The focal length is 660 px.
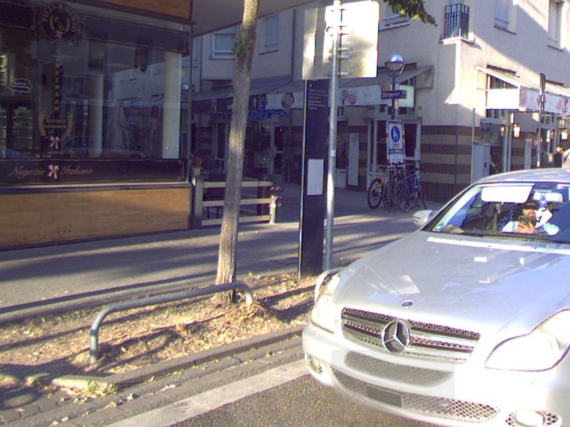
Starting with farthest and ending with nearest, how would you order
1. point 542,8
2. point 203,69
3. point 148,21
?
point 203,69
point 542,8
point 148,21

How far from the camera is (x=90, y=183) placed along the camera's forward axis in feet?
30.4

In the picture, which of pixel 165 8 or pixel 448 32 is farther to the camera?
pixel 448 32

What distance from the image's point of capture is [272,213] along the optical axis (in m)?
12.1

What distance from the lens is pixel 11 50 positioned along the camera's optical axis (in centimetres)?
1773

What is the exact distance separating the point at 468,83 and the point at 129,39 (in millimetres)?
10543

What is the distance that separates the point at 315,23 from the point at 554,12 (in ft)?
58.2

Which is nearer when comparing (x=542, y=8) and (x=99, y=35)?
(x=99, y=35)

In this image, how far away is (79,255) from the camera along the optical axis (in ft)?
27.2

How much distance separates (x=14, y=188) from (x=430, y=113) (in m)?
12.2

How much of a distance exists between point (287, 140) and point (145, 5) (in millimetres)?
14236

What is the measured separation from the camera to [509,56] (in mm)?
18847

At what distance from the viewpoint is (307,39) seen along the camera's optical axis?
709 centimetres

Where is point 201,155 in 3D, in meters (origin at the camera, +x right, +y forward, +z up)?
(-3.87, 30.72, 2.61)

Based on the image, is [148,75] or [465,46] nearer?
[465,46]

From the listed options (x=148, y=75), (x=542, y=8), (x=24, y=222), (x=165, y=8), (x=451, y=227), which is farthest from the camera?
(x=148, y=75)

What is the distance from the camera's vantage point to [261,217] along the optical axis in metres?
11.9

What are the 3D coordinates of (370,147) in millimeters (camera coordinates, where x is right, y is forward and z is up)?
(3263, 24987, 2407)

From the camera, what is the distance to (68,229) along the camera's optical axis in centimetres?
913

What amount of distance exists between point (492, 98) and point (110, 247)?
12638 mm

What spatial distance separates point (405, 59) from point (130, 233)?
1145 centimetres

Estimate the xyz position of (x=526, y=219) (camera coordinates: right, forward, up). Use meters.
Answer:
(1.91, 5.23, -0.05)

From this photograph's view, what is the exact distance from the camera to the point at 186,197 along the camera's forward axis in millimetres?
10531
